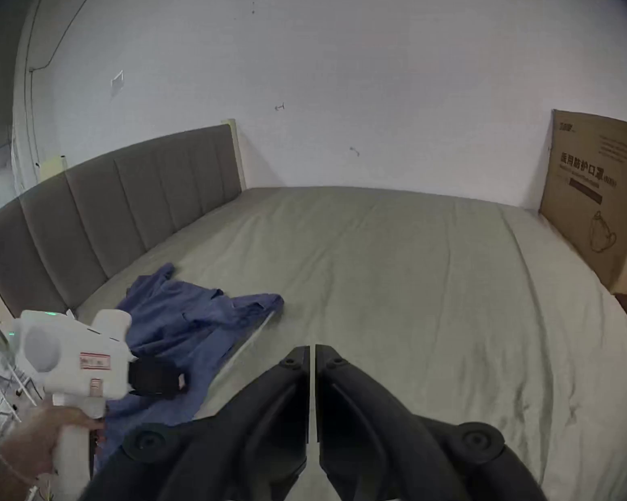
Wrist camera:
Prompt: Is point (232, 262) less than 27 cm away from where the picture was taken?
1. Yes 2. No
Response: 2.

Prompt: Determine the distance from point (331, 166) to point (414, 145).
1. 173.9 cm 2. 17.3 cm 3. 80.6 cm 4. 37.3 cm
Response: 4.

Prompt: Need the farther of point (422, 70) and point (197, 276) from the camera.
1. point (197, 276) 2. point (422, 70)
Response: 2.

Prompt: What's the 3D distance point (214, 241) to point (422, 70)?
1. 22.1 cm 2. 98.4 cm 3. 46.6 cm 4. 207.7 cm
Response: 2.

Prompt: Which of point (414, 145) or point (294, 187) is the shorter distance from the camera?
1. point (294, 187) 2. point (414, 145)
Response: 2.

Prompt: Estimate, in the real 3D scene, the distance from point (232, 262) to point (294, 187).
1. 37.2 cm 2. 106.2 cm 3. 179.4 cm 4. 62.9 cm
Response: 4.

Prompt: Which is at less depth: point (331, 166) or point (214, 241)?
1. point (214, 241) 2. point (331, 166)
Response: 1.

